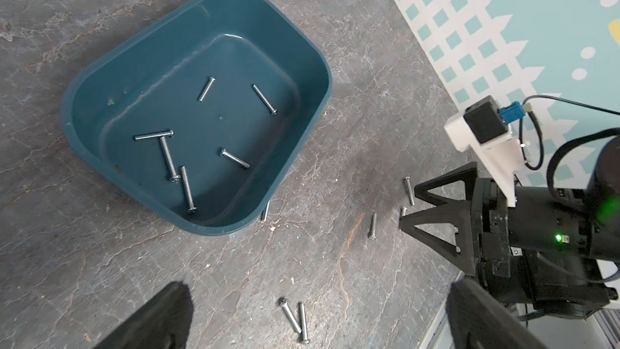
Prompt: how far sideways is the dark teal storage box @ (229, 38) from the tool tip
Give it in inches. Leave out the unit. Use signs: + is right.
Response: -4.3

Prompt: Quick one: gripper-relative move to the screw @ (283, 301), all three components? Give it in inches. Leave out the unit. Use signs: + is right and down and forward.
Response: (-1.2, +6.5, +4.5)

Prompt: What is the projected distance from the fingertips to the dark teal storage box along the approach direction? Give it in inches. Leave out the unit.
Response: 12.0

Prompt: Tell me the up/down offset of the dark teal storage box relative to the end effector's line of sight in the wrist image. Give it in inches. Leave out the unit. Positive means down.
Response: -1.7

